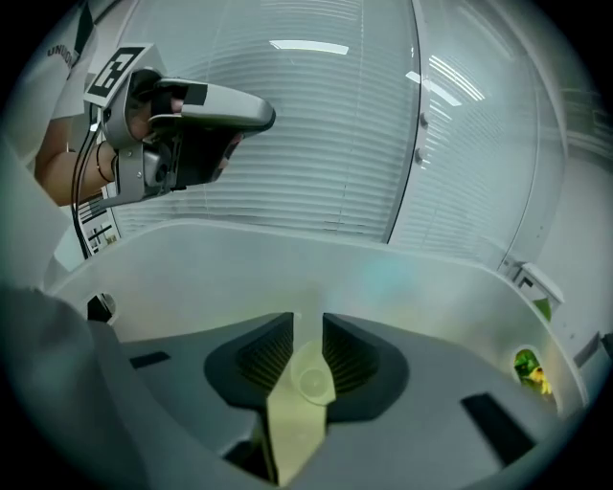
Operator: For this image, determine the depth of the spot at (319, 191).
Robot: 0.352 metres
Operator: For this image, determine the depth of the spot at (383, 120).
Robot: 0.259 metres
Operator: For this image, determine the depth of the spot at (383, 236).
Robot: 0.417 metres
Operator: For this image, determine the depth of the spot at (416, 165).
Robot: 0.282 metres
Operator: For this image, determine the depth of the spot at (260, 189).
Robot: 0.346 metres
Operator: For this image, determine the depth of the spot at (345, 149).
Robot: 0.300 metres
